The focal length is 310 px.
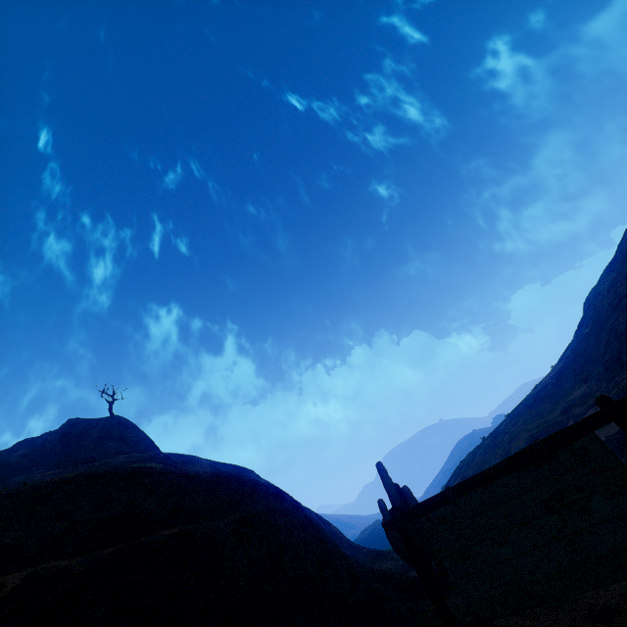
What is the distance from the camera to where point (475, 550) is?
379 centimetres

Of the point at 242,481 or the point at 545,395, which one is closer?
the point at 242,481

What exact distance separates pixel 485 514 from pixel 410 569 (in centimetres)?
1941

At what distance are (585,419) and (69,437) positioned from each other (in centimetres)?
3692

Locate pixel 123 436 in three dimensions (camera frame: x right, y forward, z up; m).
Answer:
(-17.29, 28.59, -11.21)

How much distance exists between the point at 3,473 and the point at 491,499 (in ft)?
106

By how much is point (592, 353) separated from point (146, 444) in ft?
144

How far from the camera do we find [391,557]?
868 inches

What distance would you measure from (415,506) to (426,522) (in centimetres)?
21

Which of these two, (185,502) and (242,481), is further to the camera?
(242,481)

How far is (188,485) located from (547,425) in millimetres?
27883

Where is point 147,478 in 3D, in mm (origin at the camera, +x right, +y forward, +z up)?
(-5359, 10117, -5327)

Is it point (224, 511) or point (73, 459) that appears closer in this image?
point (224, 511)

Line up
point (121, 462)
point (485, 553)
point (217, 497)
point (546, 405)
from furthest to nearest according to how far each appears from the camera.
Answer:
point (546, 405)
point (121, 462)
point (217, 497)
point (485, 553)

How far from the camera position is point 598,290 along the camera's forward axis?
129 feet

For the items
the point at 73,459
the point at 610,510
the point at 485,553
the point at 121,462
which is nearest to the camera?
the point at 610,510

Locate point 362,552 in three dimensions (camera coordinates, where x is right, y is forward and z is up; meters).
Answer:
(3.76, 23.80, -18.11)

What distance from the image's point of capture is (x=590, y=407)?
21812mm

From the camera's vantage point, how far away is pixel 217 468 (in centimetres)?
2678

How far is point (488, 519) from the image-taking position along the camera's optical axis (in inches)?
149

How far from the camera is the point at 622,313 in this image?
25.6 metres

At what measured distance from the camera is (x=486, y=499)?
3859 millimetres

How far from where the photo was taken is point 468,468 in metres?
36.7
